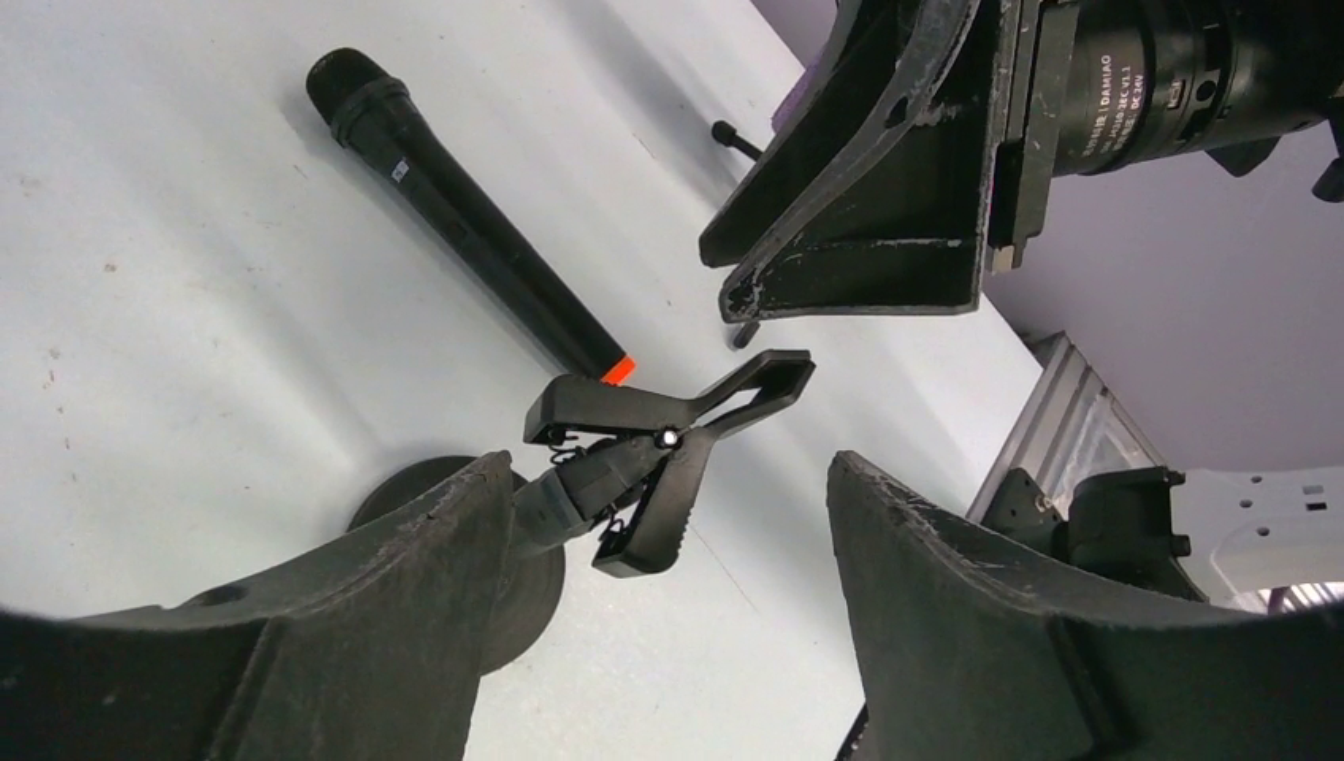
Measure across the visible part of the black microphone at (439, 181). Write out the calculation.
Physical size ≈ 24.0 cm
Edge pixels: (319, 61), (629, 373)
Size in pixels = √((629 - 319)² + (373 - 61)²) = 440 px
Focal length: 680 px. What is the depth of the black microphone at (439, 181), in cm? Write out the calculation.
Depth = focal length × physical size / size in pixels = 680 × 24.0 / 440 = 37.1 cm
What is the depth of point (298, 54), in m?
0.405
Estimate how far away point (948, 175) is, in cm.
20.0
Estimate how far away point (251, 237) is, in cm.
35.4
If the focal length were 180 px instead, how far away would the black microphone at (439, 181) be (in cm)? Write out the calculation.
Depth = focal length × physical size / size in pixels = 180 × 24.0 / 440 = 9.8 cm
